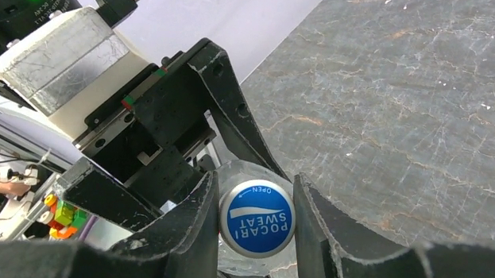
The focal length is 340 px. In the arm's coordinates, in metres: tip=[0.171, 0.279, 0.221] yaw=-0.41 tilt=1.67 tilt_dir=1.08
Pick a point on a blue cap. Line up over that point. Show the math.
Blue cap: pixel (256, 206)
Going straight down, the gripper lands at: (259, 178)
Offset right in the image ~ 0.005 m
Offset up in the image ~ -0.022 m
Image right, in the arm's axes = (cos(yaw), sin(yaw)) = (cos(-0.41), sin(-0.41)) = (0.917, -0.399)
Image up, in the arm's axes = (-sin(yaw), cos(yaw)) = (0.399, 0.917)
Move = offset right * image right + offset up * image up = 0.005 * (0.917, -0.399) + (-0.022) * (0.399, 0.917) = (-0.004, -0.022) m
Goal = tip + move = (0.171, 0.279) + (-0.004, -0.022) = (0.167, 0.257) m
Length of the move = sqrt((-0.004)**2 + (-0.022)**2) = 0.022 m
Already lined up (within 0.02 m)? 0.022 >= 0.02, so no
